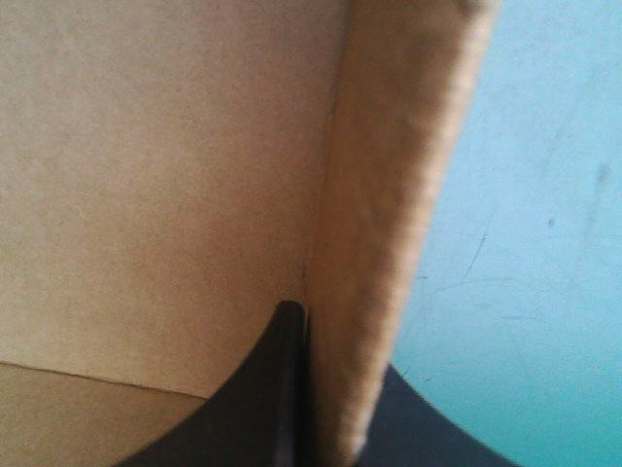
<question>For this image, determine the depth of point (144, 161). Answer in a sentence.</question>
<answer>The depth of point (144, 161) is 15.6 centimetres.</answer>
<question>Does point (26, 300) appear deeper in the image than point (595, 75)? True or false?</question>
<answer>false</answer>
<question>How far away does point (73, 308) sit from the point where this was shot? Answer in a sentence.</question>
<answer>Point (73, 308) lies at roughly 17.1 centimetres from the camera.</answer>
<question>What depth would a depth sensor at the camera report for point (465, 312)? Answer in a sentence.</question>
<answer>From the look of it, point (465, 312) is 25.6 centimetres from the camera.</answer>
<question>So how far away from us is point (564, 246) in this picture? Answer in a sentence.</question>
<answer>From the lens, point (564, 246) is about 25.7 centimetres away.</answer>
<question>What distance is point (532, 453) from the camera at? Answer in a sentence.</question>
<answer>From where the picture was taken, point (532, 453) is about 26.3 centimetres away.</answer>
<question>What is the Euclidean distance between point (144, 161) and point (73, 308)? Answer in a sentence.</question>
<answer>As the crow flies, point (144, 161) to point (73, 308) is 6.1 centimetres.</answer>
